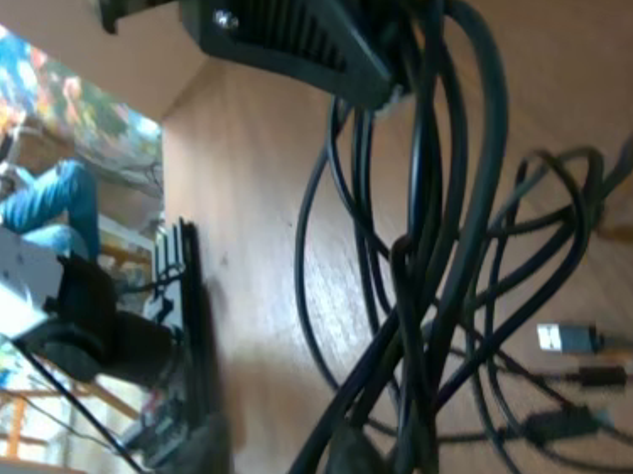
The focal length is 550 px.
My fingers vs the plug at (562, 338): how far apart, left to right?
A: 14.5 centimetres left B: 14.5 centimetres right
B
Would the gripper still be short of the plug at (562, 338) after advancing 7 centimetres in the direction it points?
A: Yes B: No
A
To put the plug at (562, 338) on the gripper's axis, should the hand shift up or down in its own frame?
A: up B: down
B
